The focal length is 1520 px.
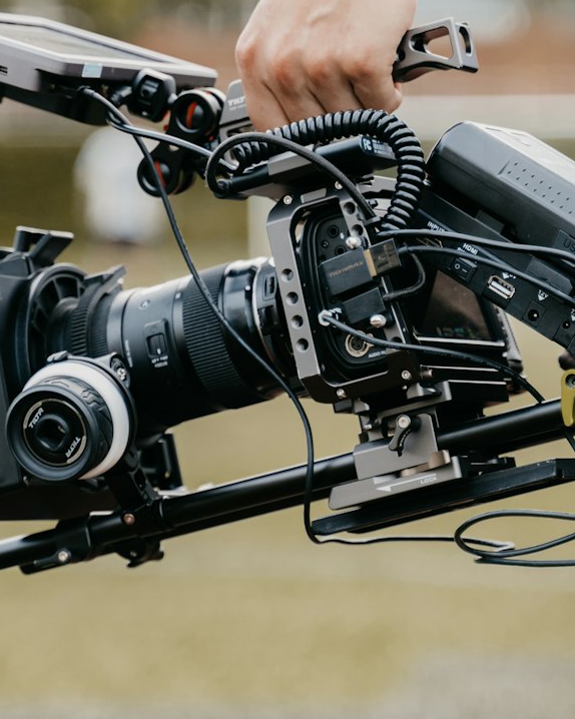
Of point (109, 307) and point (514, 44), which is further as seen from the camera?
point (514, 44)

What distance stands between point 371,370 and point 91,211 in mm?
20380

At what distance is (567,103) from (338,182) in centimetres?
2436

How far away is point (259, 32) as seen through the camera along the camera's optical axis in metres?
1.15

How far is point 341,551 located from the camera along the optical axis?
505cm

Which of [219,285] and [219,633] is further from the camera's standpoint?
[219,633]

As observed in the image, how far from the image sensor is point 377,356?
1.20 metres

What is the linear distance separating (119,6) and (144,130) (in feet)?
102

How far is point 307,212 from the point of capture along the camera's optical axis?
1.24 meters

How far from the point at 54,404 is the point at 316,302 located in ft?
1.00

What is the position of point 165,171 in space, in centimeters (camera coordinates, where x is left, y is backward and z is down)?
(12, -145, -18)

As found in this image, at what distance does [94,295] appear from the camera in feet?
5.22

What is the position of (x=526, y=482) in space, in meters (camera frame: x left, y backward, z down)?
(-0.19, -1.19, 0.10)

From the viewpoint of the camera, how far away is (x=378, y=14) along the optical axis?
113cm

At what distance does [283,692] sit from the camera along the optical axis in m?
3.49

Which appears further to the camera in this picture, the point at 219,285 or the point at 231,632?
the point at 231,632

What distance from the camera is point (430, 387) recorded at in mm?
1224

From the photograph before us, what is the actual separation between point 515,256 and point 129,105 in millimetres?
474

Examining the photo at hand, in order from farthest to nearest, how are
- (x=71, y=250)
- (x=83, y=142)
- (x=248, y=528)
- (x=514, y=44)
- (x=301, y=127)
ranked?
(x=514, y=44) > (x=83, y=142) > (x=71, y=250) > (x=248, y=528) > (x=301, y=127)

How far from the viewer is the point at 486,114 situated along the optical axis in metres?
16.8

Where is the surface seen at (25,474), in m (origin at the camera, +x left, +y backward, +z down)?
(0.25, -1.45, 0.11)

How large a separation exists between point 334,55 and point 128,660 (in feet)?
9.35

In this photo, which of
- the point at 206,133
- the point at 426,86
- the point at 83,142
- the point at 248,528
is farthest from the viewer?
the point at 426,86
